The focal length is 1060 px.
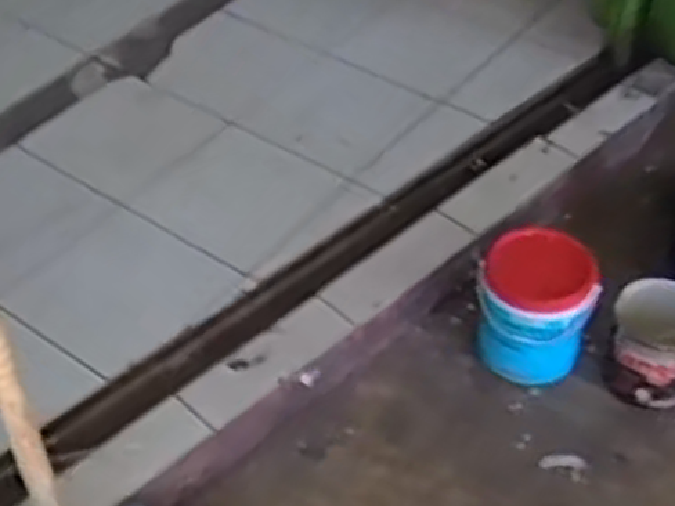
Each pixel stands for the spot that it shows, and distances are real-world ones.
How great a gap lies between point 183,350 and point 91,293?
237mm

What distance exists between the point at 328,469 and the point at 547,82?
3.200ft

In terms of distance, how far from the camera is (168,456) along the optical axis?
1.581m

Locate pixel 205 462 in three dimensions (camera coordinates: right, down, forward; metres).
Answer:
(-0.197, 0.313, 1.591)

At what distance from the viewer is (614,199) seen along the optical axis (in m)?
2.029

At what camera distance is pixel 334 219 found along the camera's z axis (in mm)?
1950

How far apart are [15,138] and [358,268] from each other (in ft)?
2.650

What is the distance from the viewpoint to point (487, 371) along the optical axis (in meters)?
1.755

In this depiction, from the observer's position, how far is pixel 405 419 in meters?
1.705

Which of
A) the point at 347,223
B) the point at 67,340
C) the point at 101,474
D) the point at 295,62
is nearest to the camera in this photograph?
the point at 101,474

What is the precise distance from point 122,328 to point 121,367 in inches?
3.01

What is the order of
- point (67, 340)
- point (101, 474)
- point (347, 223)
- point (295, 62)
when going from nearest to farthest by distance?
point (101, 474), point (67, 340), point (347, 223), point (295, 62)

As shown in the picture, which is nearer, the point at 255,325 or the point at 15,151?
the point at 255,325

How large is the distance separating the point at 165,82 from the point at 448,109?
1.888ft

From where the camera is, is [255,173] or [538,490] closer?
[538,490]

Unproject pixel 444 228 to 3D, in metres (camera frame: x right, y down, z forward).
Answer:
(0.189, -0.043, 1.874)

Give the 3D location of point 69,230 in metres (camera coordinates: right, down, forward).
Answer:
(-0.480, -0.041, 1.902)

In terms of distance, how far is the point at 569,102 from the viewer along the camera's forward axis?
206.0cm

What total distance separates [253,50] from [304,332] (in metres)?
0.787

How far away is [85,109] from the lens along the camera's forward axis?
205.4 centimetres

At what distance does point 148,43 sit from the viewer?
232.4cm

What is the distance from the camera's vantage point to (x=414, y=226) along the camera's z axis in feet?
6.106
